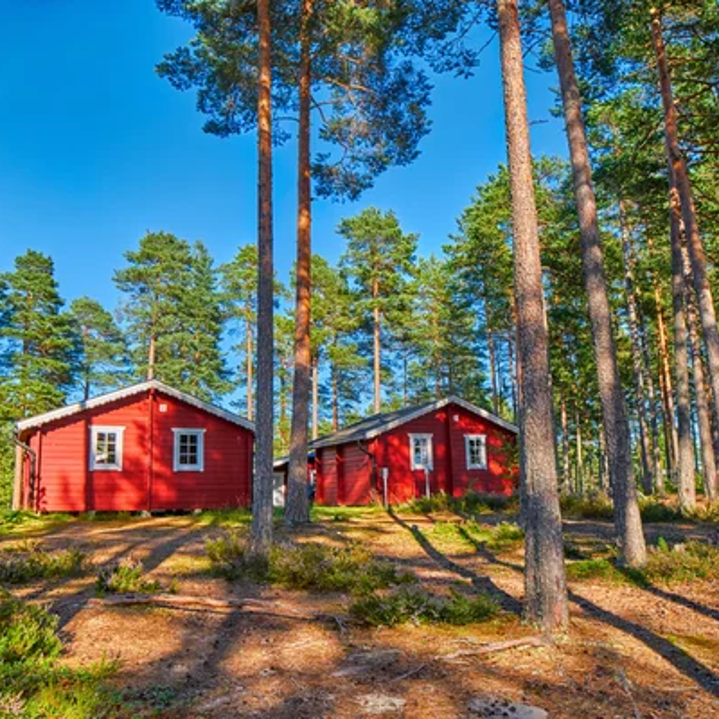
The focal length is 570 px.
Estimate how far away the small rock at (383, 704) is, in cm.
425.8
